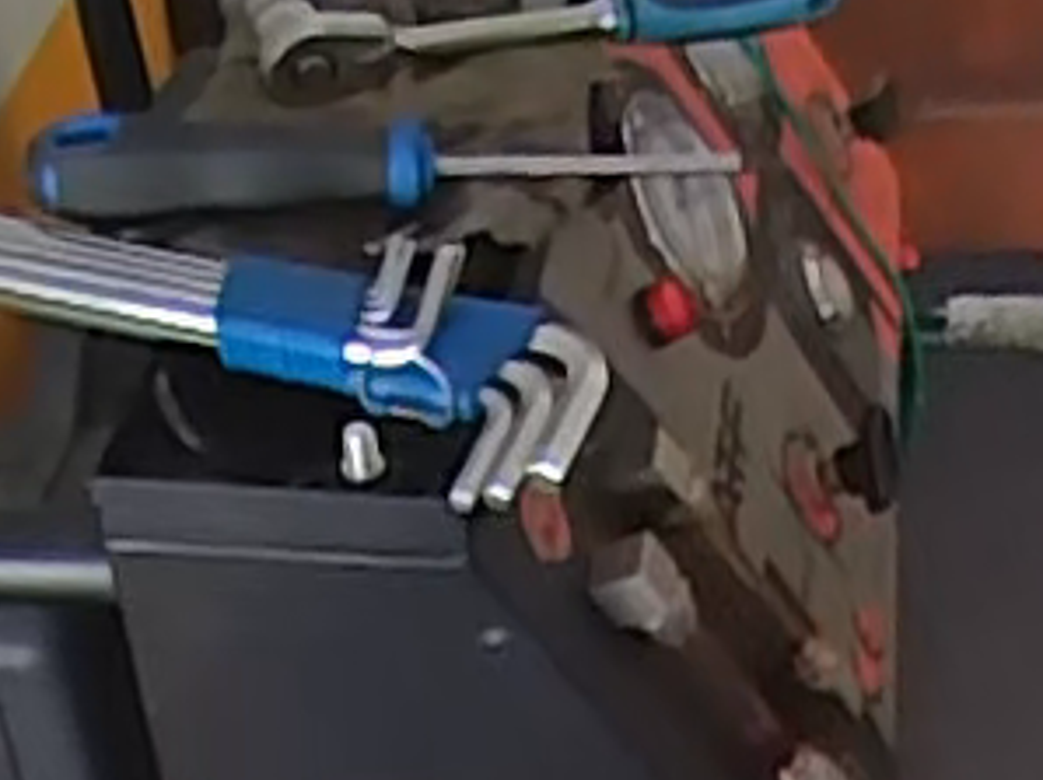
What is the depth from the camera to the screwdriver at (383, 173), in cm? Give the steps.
Edges: (27, 169), (740, 169)
Actual size across the view ≈ 19.7 cm
Size in pixels = 740 - 27 = 713 px
Focal length ≈ 2100 px
Distance from the camera = focal length × actual size / size in pixels = 2100 × 19.7 / 713 = 58.0 cm
